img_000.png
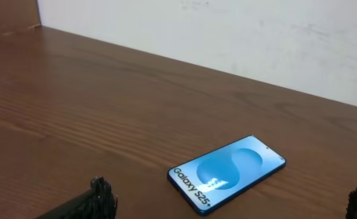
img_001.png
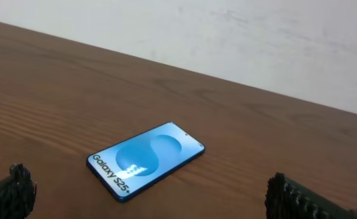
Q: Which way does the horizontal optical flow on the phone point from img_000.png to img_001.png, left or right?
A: left
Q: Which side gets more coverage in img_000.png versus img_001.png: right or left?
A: left
